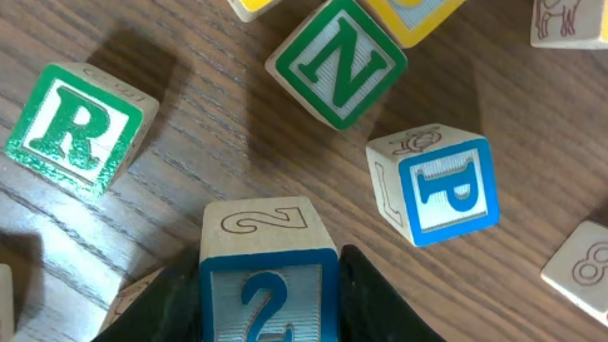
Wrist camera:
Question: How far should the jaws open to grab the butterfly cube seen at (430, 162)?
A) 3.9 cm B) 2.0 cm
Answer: A

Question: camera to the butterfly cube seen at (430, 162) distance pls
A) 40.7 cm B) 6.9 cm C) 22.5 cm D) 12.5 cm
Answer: D

